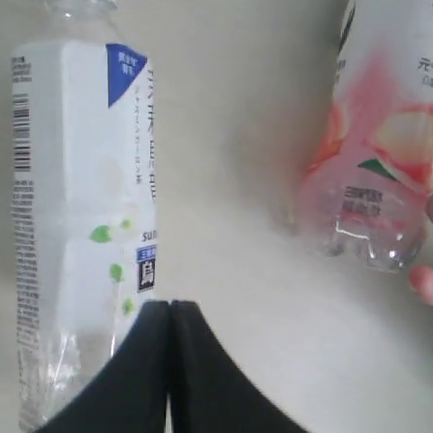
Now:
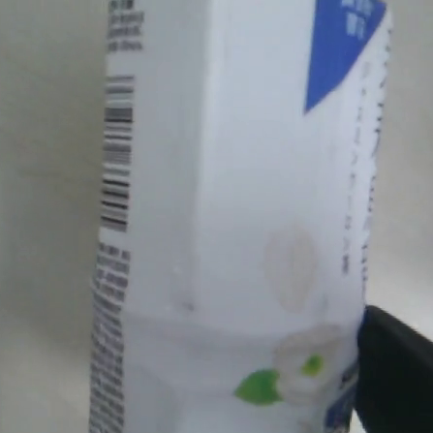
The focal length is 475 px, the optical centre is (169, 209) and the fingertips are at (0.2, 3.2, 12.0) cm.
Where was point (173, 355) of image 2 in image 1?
[58, 223]
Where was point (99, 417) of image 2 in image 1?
[22, 274]
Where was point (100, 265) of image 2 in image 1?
[16, 192]
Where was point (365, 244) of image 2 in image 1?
[152, 174]
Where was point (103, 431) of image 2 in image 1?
[25, 281]
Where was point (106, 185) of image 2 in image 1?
[16, 150]
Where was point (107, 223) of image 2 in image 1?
[18, 169]
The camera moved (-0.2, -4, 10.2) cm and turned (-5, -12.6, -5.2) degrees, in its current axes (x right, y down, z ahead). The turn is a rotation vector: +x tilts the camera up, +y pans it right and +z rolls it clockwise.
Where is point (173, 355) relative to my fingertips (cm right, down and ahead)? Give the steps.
In image 1: (58, 223)
Lens distortion: small
Corrected for the turn = (58, 223) rotated by (5, 12.6, 5.2) degrees = (165, 176)
Shift in y = 176 − 355 = -179 px
Pixels from centre = 176 − 209 = -33 px
Depth = (focal length × move down − pixels from centre × move ahead) / shift = (475 × (-4) − (-33) × 10.2) / (-179) = (-1900 − (-336.6)) / (-179) = -1563.4 / (-179) = 8.7 cm
Right of the camera = (x − centre x) × depth / focal length = (173 − 169) × 8.7 / 475 = 0.1 cm
Down from the camera = (y − centre y) × depth / focal length = (355 − 209) × 8.7 / 475 = 2.7 cm
From the fingertips = (right, down, depth) − fingertips = (0.1, 2.7, 8.7) − (0.2, 3.2, 12.0) = (-0.1, -0.5, -3.3) cm
Between the fingers? maybe
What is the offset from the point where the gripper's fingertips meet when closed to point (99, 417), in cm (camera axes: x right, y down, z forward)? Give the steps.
In image 1: (22, 274)
Lens distortion: small
Corrected for the turn = (22, 274) rotated by (5, 12.6, 5.2) degrees = (128, 222)
Shift in y = 222 − 417 = -195 px
Pixels from centre = 222 − 209 = 13 px
Depth = (focal length × move down − pixels from centre × move ahead) / shift = (475 × (-4) − 13 × 10.2) / (-195) = (-1900 − 132.6) / (-195) = -2032.6 / (-195) = 10.4 cm
Right of the camera = (x − centre x) × depth / focal length = (99 − 169) × 10.4 / 475 = -1.5 cm
Down from the camera = (y − centre y) × depth / focal length = (417 − 209) × 10.4 / 475 = 4.6 cm
From the fingertips = (right, down, depth) − fingertips = (-1.5, 4.6, 10.4) − (0.2, 3.2, 12.0) = (-1.7, 1.4, -1.6) cm
Between the fingers? yes
